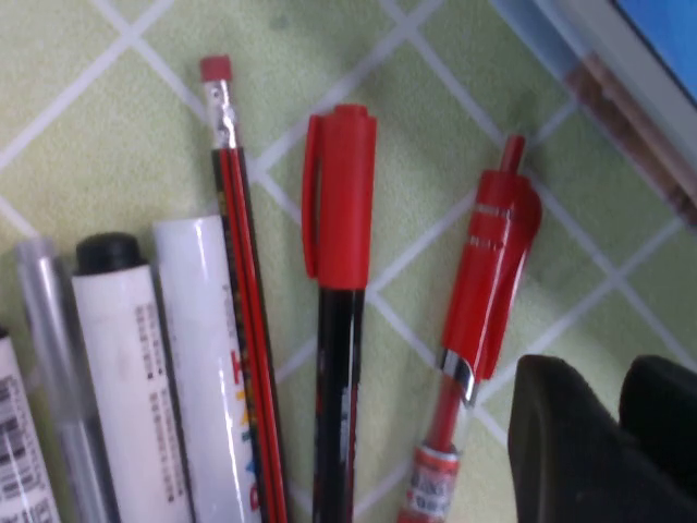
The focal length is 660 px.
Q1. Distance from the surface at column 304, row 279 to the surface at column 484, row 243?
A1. 0.043m

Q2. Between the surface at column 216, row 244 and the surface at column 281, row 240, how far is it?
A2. 0.018m

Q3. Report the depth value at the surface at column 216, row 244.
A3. 0.145m

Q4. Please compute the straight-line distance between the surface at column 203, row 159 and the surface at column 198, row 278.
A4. 0.029m

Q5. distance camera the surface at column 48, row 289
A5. 0.146m

